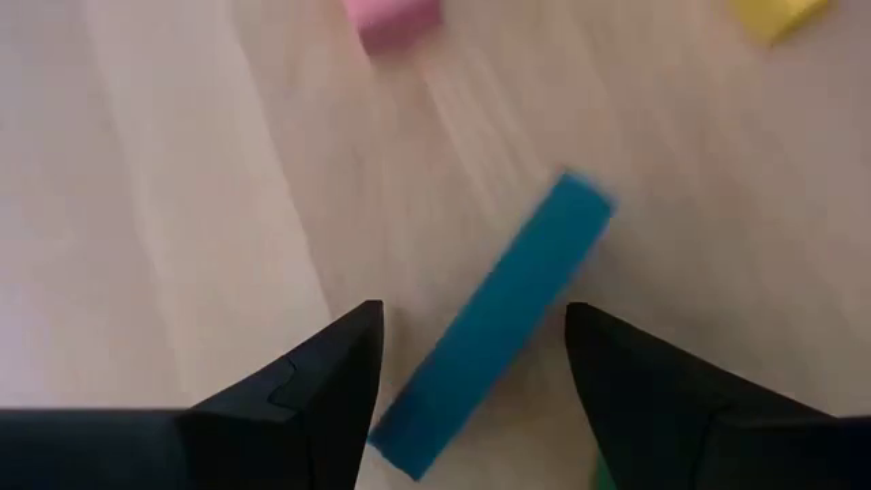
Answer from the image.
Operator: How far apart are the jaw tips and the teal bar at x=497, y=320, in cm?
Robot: 1.6
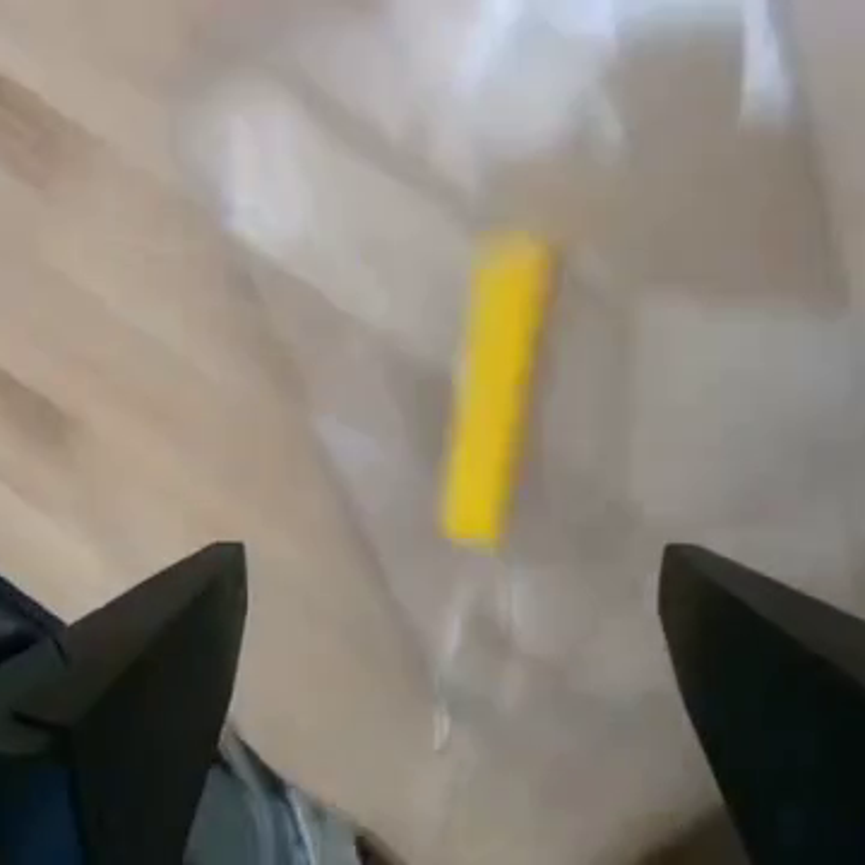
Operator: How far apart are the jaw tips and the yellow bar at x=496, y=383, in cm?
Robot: 10.5
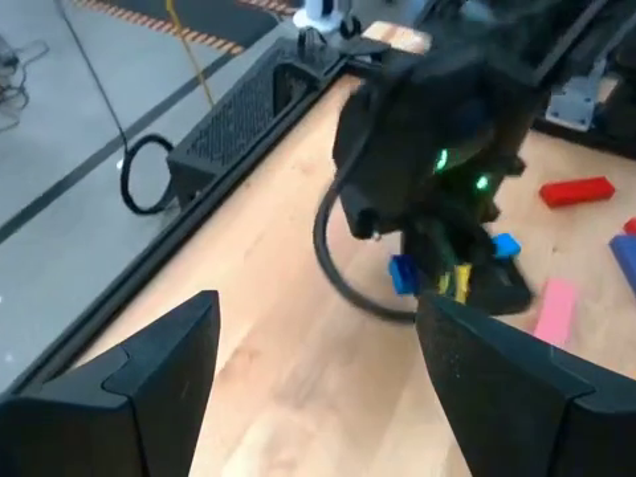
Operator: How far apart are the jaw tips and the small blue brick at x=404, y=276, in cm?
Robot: 24.6
